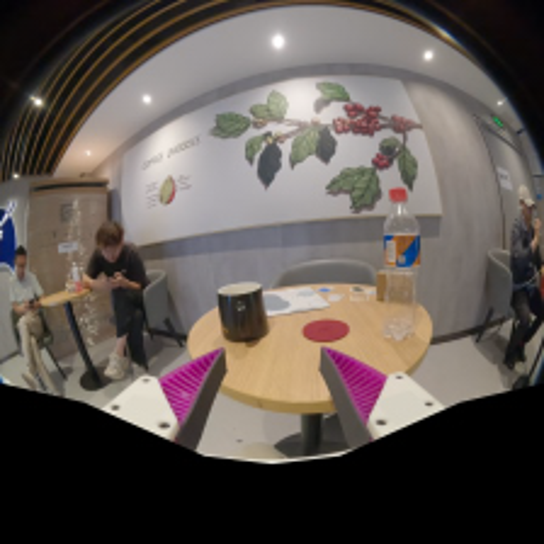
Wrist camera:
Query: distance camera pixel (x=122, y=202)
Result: 6.2 feet.
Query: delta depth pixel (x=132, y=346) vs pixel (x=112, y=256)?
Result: 0.6 feet.
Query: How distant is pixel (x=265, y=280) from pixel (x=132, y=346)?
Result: 4.2 feet.
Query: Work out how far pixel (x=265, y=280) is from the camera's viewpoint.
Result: 5.4 feet.
